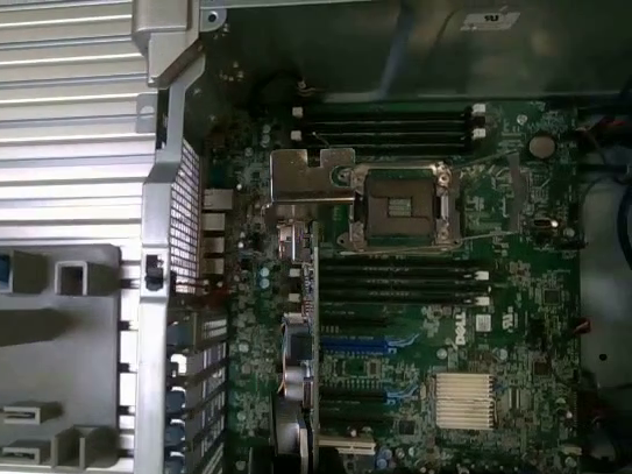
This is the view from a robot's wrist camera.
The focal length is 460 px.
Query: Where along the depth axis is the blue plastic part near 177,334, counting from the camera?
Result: 27.9 cm.
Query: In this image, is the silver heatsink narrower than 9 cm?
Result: Yes
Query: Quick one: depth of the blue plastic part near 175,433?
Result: That's 27.6 cm.
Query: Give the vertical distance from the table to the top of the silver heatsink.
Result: It reaches 1.5 cm.
